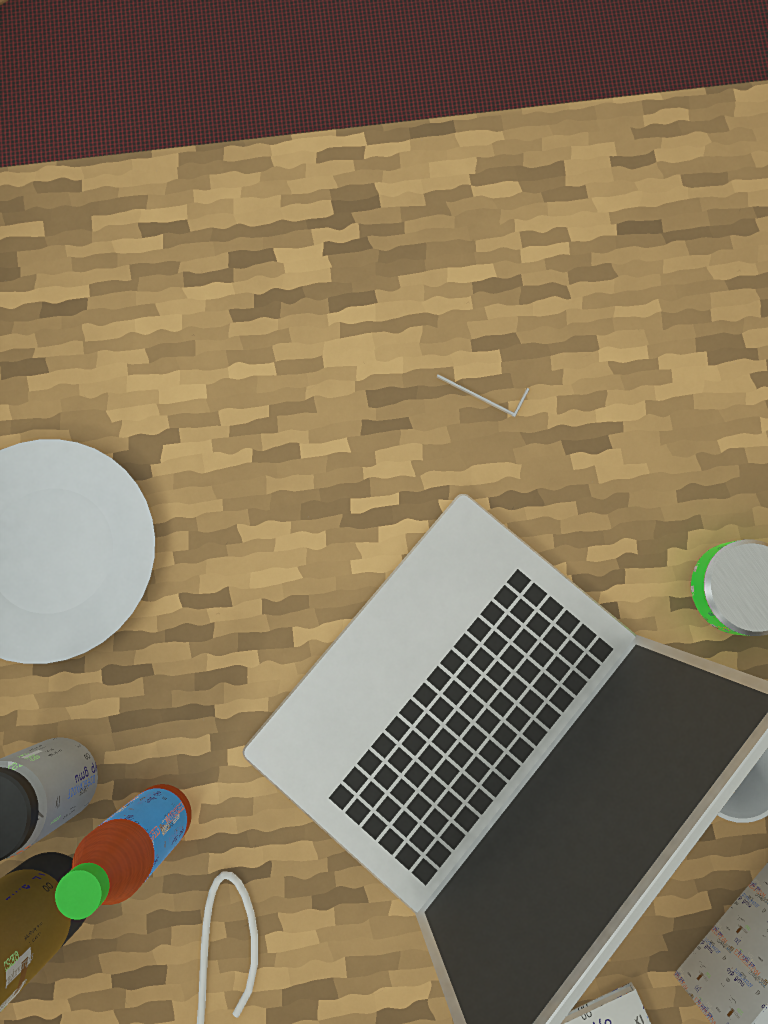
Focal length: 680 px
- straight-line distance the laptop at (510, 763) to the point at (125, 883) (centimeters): 31.9
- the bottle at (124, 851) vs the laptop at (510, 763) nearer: bottle
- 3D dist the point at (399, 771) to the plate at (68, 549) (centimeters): 36.5
